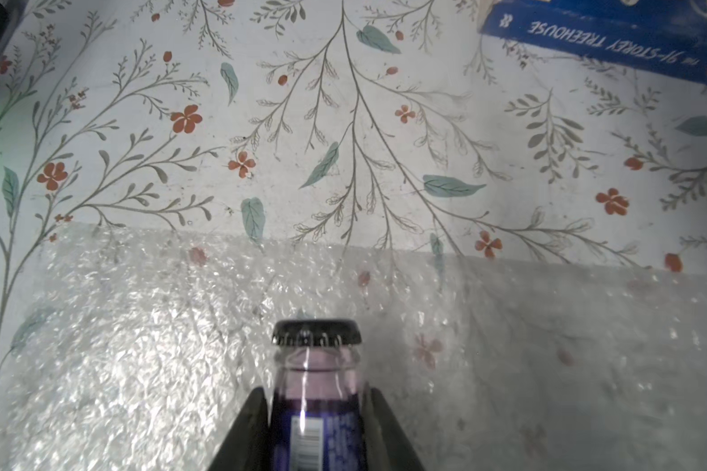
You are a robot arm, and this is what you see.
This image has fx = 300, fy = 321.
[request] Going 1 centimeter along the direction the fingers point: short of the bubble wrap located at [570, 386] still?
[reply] yes
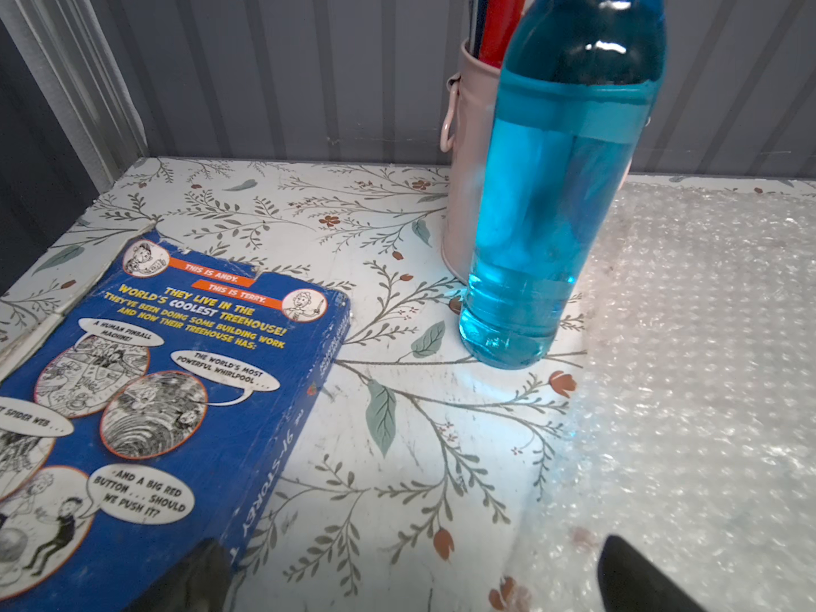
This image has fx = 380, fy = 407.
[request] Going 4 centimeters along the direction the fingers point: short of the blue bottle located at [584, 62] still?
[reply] yes
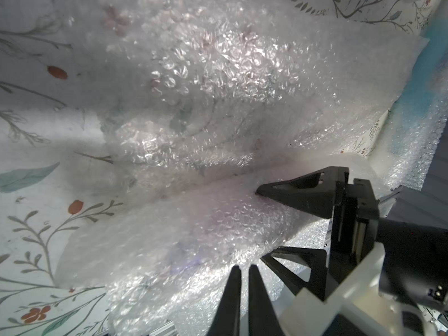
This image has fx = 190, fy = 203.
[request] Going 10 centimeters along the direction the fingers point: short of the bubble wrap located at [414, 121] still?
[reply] yes
